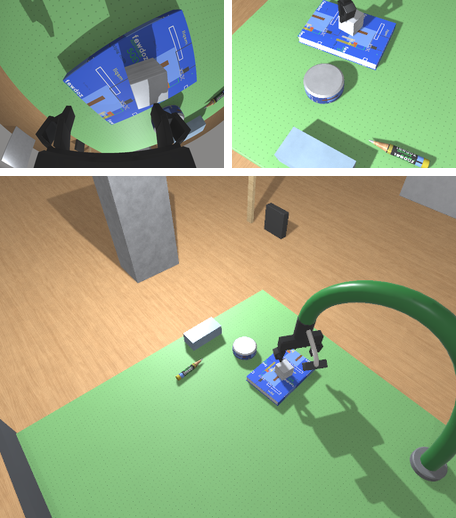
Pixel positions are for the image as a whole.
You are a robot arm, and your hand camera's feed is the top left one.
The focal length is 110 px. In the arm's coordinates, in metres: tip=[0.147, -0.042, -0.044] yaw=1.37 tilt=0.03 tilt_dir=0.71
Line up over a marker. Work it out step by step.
Marker: pixel (215, 99)
Spot straight below the gripper: (111, 90)
Gap right in the image ≈ 0.331 m
Gap up in the image ≈ -0.070 m
Image right, in the arm's axes = (cos(yaw), sin(yaw)) = (cos(1.37), sin(1.37)) = (0.199, 0.980)
Image up, in the arm's axes = (-sin(yaw), cos(yaw)) = (-0.980, 0.199)
Move = gap right * image right + gap up * image up = 0.331 * (0.199, 0.980) + (-0.070) * (-0.980, 0.199) = (0.134, 0.310) m
Target = tip + move = (0.147, -0.042) + (0.134, 0.310) = (0.281, 0.268) m
Distance to move = sqrt(0.134^2 + 0.310^2) = 0.338 m
Lined up before the move (within 0.02 m)? 0.338 >= 0.02, so no
